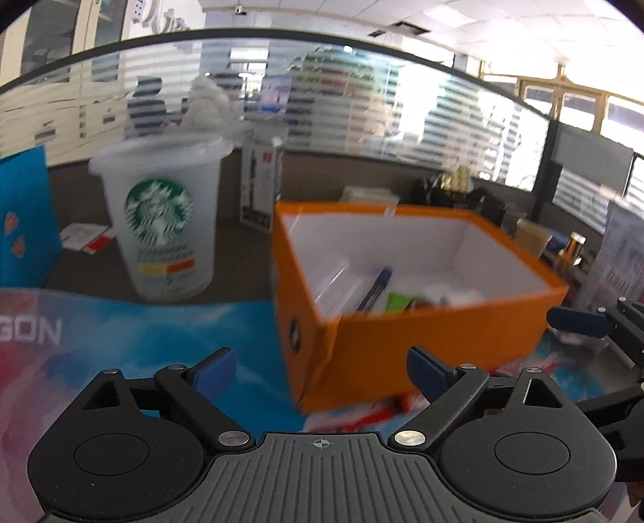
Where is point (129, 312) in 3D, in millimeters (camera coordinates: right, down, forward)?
(-212, 38, 279)

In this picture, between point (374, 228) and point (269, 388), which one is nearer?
point (269, 388)

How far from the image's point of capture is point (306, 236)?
1.153 ft

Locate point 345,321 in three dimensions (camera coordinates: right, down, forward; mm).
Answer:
(14, 26, 177)

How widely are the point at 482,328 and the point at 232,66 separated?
0.508 metres

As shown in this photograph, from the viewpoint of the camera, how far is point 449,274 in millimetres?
444

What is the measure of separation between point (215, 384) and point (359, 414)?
15.9 centimetres

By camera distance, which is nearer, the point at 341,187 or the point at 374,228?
the point at 374,228

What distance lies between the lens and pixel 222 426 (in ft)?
0.208

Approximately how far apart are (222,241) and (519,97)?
2.303 ft

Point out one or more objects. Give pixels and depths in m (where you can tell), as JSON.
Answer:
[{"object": "colourful mat", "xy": [133, 333], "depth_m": 0.261}, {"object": "blue marker", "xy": [376, 287], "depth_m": 0.370}, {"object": "green packet", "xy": [396, 301], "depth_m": 0.362}, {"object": "clear tube", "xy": [333, 281]}, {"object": "small upright carton", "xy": [261, 184], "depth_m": 0.456}]

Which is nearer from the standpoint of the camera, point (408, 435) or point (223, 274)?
point (408, 435)

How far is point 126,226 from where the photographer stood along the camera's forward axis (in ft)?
0.830

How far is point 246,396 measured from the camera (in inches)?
9.14

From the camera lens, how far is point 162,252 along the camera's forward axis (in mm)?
278

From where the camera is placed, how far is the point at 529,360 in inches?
11.61

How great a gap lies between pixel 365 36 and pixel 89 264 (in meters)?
5.491

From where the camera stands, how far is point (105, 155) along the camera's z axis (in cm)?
21.5
